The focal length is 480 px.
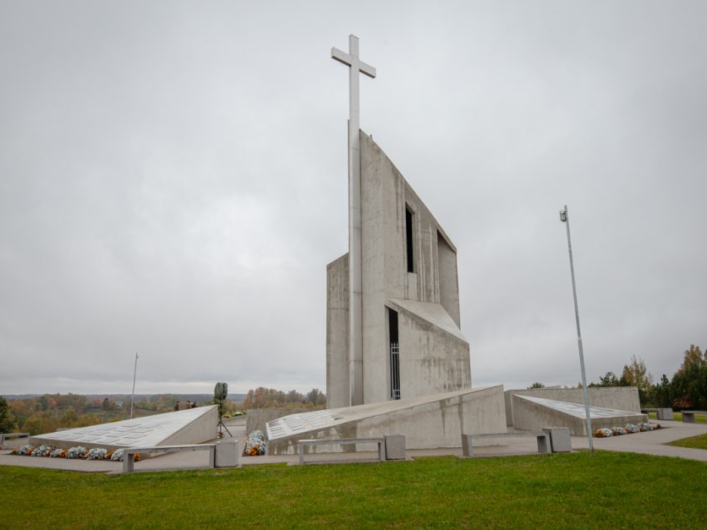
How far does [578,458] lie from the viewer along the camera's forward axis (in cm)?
1084

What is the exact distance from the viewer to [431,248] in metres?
24.8

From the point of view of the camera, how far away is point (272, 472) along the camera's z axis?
402 inches

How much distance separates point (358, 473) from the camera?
975cm

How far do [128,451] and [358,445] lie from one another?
5872 mm

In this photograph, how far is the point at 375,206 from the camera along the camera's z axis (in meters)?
23.7

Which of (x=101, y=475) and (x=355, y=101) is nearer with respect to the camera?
(x=101, y=475)

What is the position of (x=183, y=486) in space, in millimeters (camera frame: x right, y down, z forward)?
(-3275, 4279, 9108)

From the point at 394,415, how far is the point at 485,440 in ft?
11.2

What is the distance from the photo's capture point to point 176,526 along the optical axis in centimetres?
655

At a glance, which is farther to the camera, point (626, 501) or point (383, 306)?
point (383, 306)

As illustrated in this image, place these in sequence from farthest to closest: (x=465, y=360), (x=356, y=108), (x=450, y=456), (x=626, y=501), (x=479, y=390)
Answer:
(x=356, y=108)
(x=465, y=360)
(x=479, y=390)
(x=450, y=456)
(x=626, y=501)

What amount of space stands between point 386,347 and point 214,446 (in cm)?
1216

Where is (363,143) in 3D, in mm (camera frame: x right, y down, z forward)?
(509, -6438, 25177)

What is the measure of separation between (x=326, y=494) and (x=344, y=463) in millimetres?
3129

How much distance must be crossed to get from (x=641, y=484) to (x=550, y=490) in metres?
1.65

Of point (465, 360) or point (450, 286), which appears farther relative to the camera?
point (450, 286)

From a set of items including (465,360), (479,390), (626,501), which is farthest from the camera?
(465,360)

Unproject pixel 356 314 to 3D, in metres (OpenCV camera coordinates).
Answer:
(0.14, 2.45, 23.37)

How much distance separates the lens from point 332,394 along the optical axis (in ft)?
81.5

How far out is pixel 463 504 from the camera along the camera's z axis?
7220mm

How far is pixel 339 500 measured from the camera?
24.9ft

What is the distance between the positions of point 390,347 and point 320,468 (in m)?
12.6
